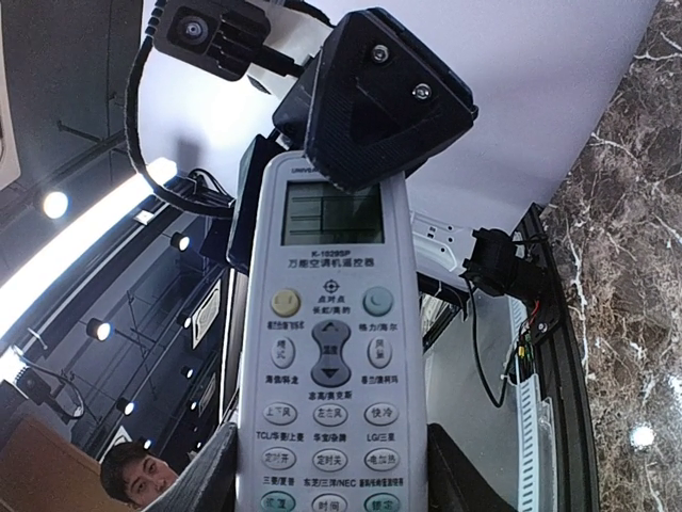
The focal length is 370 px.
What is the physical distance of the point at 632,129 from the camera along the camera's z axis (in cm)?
37.7

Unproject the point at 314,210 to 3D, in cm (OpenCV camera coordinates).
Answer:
(-0.5, -1.4, 11.3)

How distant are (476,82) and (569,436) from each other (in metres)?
0.556

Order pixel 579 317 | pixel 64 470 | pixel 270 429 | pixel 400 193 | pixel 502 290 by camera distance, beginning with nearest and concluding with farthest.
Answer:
pixel 270 429 → pixel 400 193 → pixel 579 317 → pixel 502 290 → pixel 64 470

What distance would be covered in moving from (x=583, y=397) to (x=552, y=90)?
19.40 inches

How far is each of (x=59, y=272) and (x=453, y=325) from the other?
849 mm

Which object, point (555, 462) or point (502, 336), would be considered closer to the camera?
point (555, 462)

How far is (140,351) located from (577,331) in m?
4.853

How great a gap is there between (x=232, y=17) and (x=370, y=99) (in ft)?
0.239

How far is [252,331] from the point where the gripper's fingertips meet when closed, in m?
0.039

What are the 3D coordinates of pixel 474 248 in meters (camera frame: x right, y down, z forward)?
(0.206, -0.013, 0.497)

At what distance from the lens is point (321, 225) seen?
0.363 ft

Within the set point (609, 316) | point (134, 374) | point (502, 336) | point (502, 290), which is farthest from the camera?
point (134, 374)

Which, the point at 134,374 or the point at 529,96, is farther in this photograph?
the point at 134,374

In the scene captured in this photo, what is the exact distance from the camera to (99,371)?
139.51 inches

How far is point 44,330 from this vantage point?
0.459m

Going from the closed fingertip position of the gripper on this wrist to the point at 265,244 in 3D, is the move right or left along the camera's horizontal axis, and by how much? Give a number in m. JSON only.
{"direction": "left", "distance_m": 0.020}

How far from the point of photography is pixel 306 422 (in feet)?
0.275

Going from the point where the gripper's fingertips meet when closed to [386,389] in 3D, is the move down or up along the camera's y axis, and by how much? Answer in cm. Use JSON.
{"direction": "up", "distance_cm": 1.8}

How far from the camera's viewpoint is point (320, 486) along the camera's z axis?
7.6cm

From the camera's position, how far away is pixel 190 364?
191.94 inches

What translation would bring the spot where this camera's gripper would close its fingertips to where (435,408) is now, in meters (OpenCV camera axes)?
(0.230, 0.281, 0.644)

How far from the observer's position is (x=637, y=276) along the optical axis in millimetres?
312

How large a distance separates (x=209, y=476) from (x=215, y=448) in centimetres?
1.1

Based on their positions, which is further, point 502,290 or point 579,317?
point 502,290

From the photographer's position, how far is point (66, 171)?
2149 millimetres

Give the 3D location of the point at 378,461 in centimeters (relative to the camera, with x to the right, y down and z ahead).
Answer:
(1.2, 5.0, 7.9)
